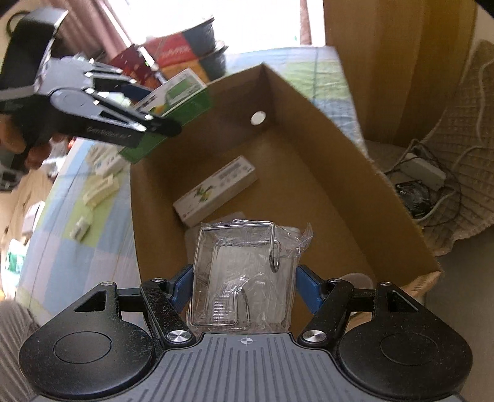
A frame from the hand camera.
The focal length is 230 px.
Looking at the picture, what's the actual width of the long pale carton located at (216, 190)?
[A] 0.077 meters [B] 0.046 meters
B

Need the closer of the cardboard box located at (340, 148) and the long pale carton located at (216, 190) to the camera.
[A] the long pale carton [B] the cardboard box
B

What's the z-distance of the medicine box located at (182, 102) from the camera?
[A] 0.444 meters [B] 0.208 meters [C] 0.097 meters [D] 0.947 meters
B

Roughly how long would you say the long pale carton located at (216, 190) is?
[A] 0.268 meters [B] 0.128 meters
B

